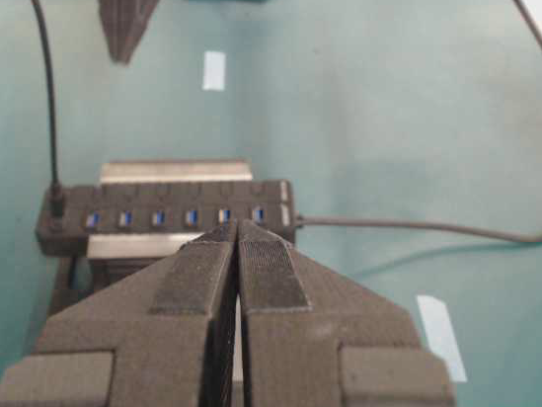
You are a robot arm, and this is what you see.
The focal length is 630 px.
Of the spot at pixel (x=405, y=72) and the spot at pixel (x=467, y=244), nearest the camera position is the spot at pixel (x=467, y=244).
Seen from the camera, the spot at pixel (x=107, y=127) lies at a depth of 20.8 inches.
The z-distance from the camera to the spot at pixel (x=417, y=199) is 19.0 inches.
